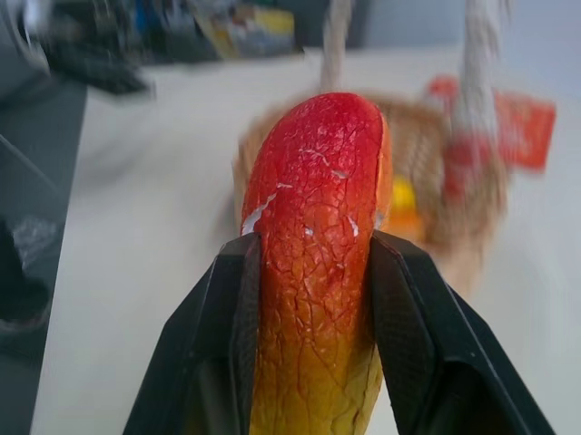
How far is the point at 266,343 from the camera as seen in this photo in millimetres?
83

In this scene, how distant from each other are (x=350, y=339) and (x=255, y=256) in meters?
0.03

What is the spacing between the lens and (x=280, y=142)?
0.327 ft

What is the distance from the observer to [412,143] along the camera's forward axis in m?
0.33

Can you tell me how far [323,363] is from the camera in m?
0.08

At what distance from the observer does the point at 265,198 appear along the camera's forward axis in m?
0.09

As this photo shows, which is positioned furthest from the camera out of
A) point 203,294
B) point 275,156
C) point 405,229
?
point 405,229

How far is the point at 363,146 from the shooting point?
0.310ft

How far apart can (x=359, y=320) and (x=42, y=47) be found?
282mm

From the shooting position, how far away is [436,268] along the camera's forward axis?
0.229 ft

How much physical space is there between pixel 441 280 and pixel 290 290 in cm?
3.2

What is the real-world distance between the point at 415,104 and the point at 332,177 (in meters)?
0.26

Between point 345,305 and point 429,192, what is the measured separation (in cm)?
27.6

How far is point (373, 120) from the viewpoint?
10.1cm

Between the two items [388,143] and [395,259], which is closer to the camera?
[395,259]

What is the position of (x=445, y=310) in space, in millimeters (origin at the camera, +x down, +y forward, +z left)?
(16, 62, -28)

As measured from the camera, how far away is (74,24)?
0.24 metres

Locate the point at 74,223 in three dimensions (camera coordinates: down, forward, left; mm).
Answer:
(7, 347, 206)

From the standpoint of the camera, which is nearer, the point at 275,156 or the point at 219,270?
the point at 219,270

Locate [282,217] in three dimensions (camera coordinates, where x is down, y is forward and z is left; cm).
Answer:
(0.0, 8.6, 0.1)

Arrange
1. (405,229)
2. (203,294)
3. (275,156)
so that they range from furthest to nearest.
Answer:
1. (405,229)
2. (275,156)
3. (203,294)

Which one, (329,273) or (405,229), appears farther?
(405,229)
